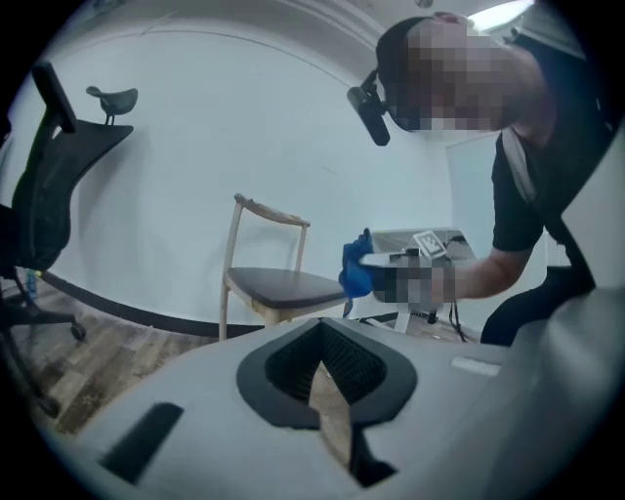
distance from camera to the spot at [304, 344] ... 8.5 cm
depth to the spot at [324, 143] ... 87.0 cm
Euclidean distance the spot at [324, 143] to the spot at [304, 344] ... 110.9 cm
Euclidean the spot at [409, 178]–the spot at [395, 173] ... 25.9 cm
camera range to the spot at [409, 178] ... 133.2 cm
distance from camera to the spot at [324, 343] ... 9.7 cm
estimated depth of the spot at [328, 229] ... 90.7 cm
